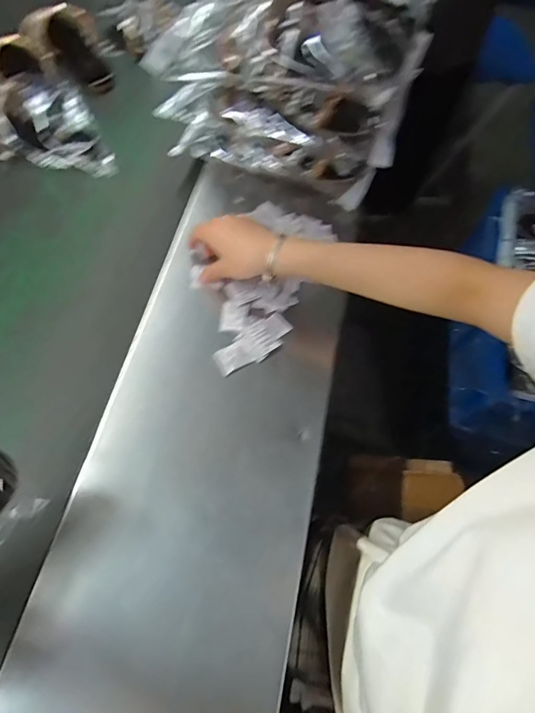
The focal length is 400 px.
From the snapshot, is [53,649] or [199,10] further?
[199,10]

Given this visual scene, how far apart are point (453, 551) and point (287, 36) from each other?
509 millimetres

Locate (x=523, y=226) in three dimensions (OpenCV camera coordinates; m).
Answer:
(0.540, -0.274, 0.873)

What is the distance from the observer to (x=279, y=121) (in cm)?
52.3

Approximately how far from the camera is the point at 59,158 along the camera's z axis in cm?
62.0

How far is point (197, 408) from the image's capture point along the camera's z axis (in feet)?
1.475

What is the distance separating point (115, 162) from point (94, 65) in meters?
0.264

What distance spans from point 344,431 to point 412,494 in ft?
1.700

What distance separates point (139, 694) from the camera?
0.410m

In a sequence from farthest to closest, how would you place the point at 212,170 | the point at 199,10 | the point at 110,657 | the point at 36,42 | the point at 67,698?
1. the point at 36,42
2. the point at 212,170
3. the point at 199,10
4. the point at 110,657
5. the point at 67,698

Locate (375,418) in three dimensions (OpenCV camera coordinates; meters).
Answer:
(0.308, 0.177, 1.163)

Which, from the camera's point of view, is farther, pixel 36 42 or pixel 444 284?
pixel 36 42

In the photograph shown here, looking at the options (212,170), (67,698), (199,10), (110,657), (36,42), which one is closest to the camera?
(67,698)

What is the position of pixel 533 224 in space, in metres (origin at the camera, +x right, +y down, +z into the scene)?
(0.569, -0.283, 0.886)

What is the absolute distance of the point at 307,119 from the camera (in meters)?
0.506

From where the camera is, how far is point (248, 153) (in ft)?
1.890

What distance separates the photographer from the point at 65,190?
24.20 inches

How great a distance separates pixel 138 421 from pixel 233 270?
200 millimetres

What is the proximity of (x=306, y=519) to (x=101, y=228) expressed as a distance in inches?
19.45

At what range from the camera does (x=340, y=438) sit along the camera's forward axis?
3.791ft

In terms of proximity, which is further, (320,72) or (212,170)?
(212,170)

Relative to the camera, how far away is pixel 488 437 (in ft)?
2.995

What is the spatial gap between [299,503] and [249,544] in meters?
0.064
